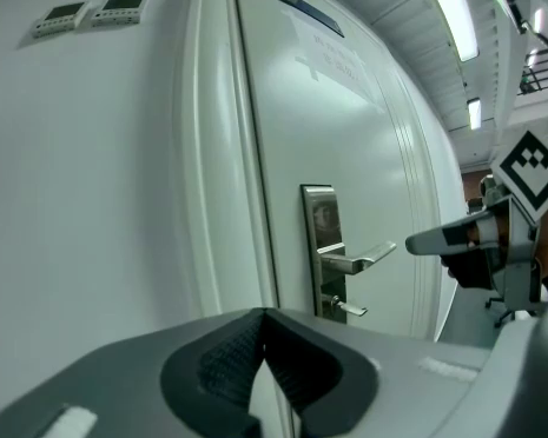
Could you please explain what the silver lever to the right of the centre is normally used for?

It is normally used to unlatch the door and pull or push it open.

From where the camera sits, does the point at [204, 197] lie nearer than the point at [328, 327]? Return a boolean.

false

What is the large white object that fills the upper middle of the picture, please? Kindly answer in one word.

Door

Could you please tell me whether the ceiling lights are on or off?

Switched on

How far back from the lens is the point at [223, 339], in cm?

6.6 centimetres

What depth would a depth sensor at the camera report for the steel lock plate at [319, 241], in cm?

26.0 centimetres

